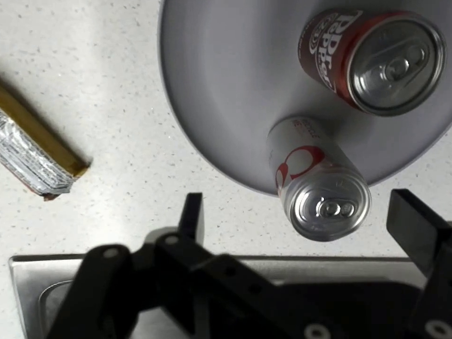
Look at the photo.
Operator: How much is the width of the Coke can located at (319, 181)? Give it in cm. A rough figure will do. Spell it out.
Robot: five centimetres
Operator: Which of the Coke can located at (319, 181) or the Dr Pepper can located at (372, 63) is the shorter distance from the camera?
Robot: the Dr Pepper can
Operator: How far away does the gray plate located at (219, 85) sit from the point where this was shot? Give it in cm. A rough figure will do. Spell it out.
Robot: twenty-nine centimetres
